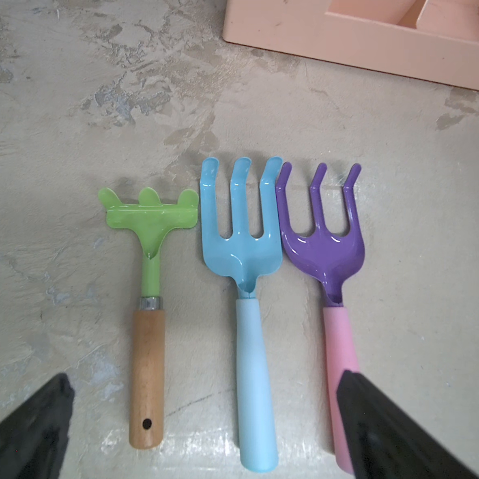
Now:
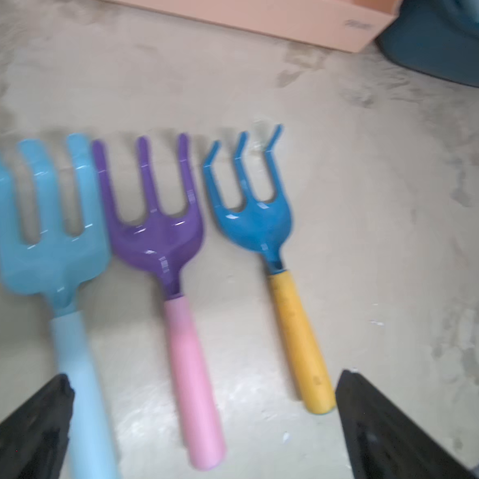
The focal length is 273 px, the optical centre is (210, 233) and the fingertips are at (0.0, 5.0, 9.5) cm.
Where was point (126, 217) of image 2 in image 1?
[296, 229]
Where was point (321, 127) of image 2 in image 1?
out of view
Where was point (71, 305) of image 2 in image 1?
[253, 292]
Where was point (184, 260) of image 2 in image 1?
[343, 275]
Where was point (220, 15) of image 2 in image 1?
[388, 65]
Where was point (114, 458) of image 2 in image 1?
[273, 431]
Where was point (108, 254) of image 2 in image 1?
[281, 257]
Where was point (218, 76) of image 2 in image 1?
[379, 117]
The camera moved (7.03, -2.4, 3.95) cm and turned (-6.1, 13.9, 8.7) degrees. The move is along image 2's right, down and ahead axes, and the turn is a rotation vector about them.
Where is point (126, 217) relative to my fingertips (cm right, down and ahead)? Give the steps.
In image 1: (296, 229)
Lens distortion: small
With the camera's turn undone = (296, 229) rotated by (6.1, -13.9, -8.7) degrees = (224, 193)
Shift in x = 224 - 126 = 98 px
Pixels from centre = 224 - 210 = 14 px
Depth = (focal length · move right - pixels from centre · move ahead) / shift = (273 · 7.03 - 14 · 3.95) / 98 = (1919.19 - 55.3) / 98 = 1863.89 / 98 = 19.0 cm
Right of the camera = (x - centre x) · depth / focal length = (126 - 210) · 19.0 / 273 = -5.8 cm
Down from the camera = (y - centre y) · depth / focal length = (217 - 233) · 19.0 / 273 = -1.1 cm
Offset = (right, down, depth) - fingertips = (-5.8, -1.1, 19.0) - (0.0, 5.0, 9.5) = (-5.8, -6.1, 9.5) cm
If I closed now, would that point be between the fingertips? no
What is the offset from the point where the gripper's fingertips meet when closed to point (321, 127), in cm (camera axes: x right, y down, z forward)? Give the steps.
In image 1: out of view, so can't triangulate
Depth ≈ 26.2 cm
Right of the camera ≈ 10.7 cm
Down from the camera ≈ -9.6 cm
Offset = (right, down, depth) - fingertips = (10.7, -9.6, 26.2) - (0.0, 5.0, 9.5) = (10.7, -14.6, 16.7) cm
If I closed now, would that point be between the fingertips? no
